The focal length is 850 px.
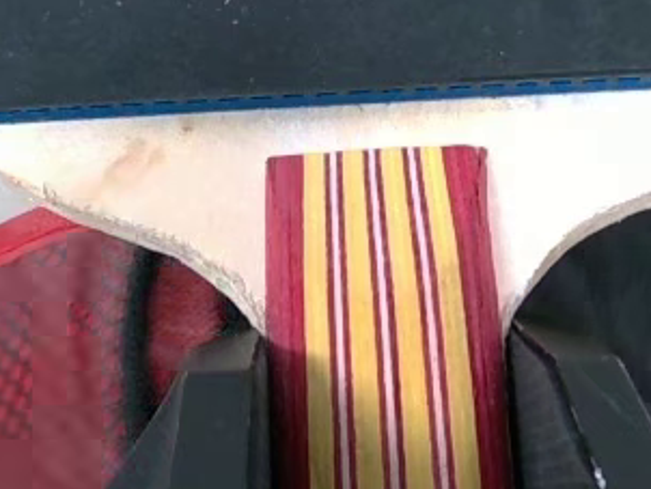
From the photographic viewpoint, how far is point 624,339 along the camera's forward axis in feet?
0.51

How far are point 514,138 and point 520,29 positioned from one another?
14 mm

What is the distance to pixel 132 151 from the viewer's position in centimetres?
10.1

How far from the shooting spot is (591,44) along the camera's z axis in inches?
4.02

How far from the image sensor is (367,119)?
0.329 ft

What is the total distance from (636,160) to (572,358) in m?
0.03

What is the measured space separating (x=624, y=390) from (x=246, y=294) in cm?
4.0

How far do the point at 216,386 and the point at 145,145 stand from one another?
0.04m

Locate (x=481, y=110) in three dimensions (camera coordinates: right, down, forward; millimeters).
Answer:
(18, -16, 100)

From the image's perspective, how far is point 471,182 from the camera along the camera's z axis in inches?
3.70

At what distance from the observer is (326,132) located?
0.10 m

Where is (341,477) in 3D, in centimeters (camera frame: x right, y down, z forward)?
(0.1, 2.2, 7.9)

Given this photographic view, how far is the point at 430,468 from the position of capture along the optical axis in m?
0.08

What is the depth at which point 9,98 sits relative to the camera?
103mm

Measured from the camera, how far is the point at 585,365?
0.256ft

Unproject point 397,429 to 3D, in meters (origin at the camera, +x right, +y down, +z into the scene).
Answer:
(0.007, 0.018, 0.080)

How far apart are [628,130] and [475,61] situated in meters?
0.02

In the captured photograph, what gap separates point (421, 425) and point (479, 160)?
0.104 ft
